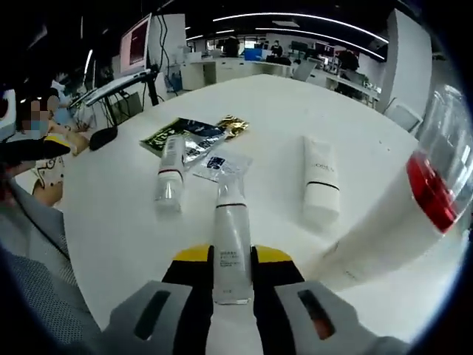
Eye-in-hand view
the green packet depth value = 272 millimeters.
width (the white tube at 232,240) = 28 millimeters.
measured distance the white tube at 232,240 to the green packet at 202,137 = 210 millimeters.
